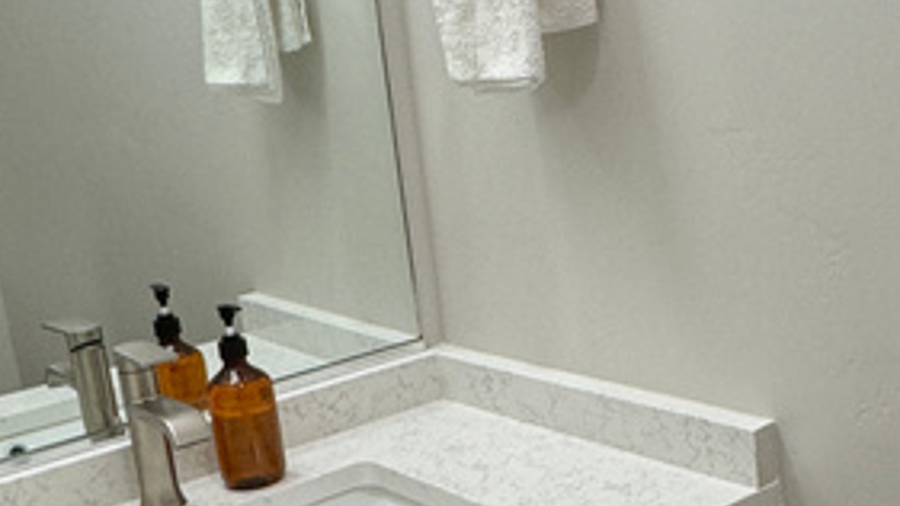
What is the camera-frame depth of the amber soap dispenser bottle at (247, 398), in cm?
142.0
